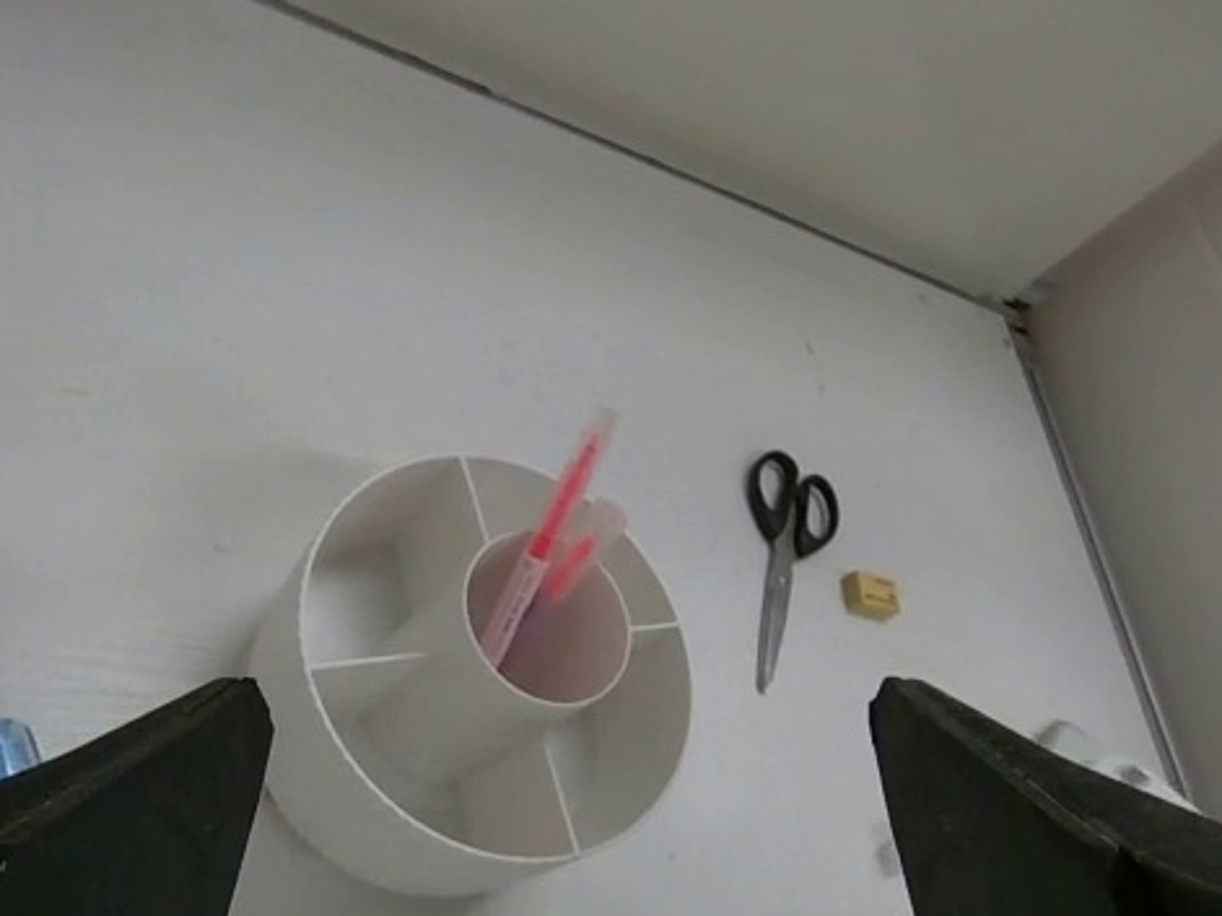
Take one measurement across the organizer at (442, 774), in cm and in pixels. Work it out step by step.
Actual size ≈ 14.8 cm
Opposite edges: (437, 461), (503, 884)
Size in the image = sqrt((503 - 437)^2 + (884 - 461)^2) = 428 px
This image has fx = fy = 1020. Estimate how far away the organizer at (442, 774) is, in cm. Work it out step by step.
Distance from the camera = focal length * actual size / size in the image = 1020 * 14.8 / 428 = 35.3 cm
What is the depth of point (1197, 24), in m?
0.653
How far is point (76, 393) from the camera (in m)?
0.394
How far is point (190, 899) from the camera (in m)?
0.123
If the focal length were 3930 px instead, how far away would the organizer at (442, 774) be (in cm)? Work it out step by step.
Distance from the camera = focal length * actual size / size in the image = 3930 * 14.8 / 428 = 135.9 cm
